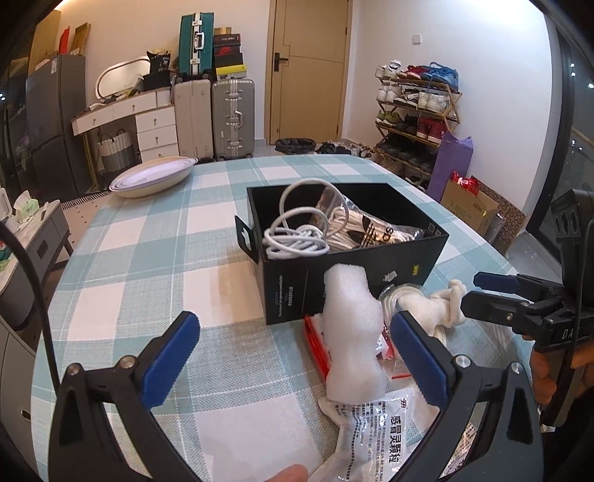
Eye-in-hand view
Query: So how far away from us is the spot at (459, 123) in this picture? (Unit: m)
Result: 1.10m
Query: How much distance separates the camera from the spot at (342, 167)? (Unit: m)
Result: 0.54m
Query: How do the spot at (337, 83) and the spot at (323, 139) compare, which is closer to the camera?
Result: the spot at (337, 83)
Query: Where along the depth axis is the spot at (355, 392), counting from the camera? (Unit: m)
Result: 0.11m
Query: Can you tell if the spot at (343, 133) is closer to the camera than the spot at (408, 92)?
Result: no
